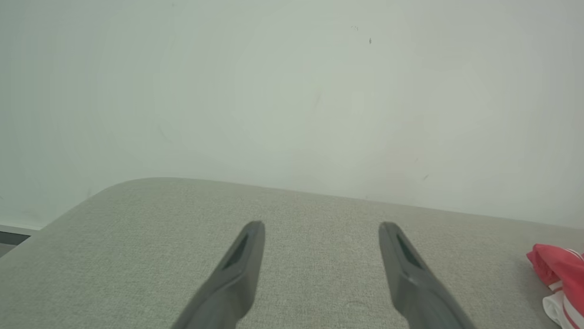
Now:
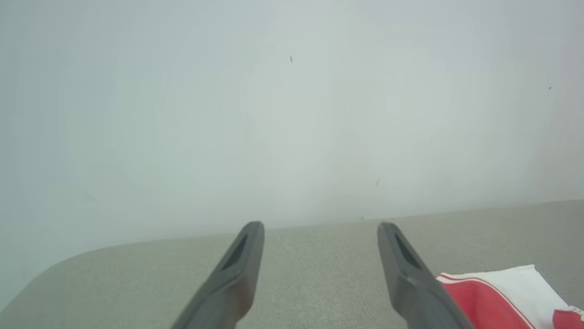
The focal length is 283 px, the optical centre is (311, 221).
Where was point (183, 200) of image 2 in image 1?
[242, 156]
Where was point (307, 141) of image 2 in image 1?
[368, 123]
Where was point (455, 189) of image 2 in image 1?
[504, 202]
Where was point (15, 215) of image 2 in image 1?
[96, 139]
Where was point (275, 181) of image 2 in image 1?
[329, 156]
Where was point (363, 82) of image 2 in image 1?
[434, 76]
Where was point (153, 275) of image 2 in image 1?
[213, 201]
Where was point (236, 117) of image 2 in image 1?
[308, 87]
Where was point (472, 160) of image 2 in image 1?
[527, 176]
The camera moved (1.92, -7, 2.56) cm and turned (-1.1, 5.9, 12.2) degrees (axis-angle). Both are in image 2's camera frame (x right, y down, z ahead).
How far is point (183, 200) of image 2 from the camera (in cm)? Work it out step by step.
Match in image 1: (242, 156)
Lens distortion: small
Without the rotation = (242, 156) rotated by (1.1, -5.9, -12.2) degrees = (197, 168)
Parallax in y = 168 - 200 = -32 px
Pixels from centre = 168 - 221 = -53 px
Depth = (focal length × move down - pixels from centre × move ahead) / parallax = (283 × (-7) - (-53) × 2.56) / (-32) = (-1981 - (-135.68)) / (-32) = -1845.32 / (-32) = 57.7 cm
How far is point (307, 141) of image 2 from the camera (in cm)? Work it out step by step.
Match in image 1: (368, 123)
Lens distortion: small
Without the rotation = (368, 123) rotated by (1.1, -5.9, -12.2) degrees = (316, 111)
Parallax in y = 111 - 141 = -30 px
Pixels from centre = 111 - 221 = -110 px
Depth = (focal length × move down - pixels from centre × move ahead) / parallax = (283 × (-7) - (-110) × 2.56) / (-30) = (-1981 - (-281.6)) / (-30) = -1699.4 / (-30) = 56.6 cm
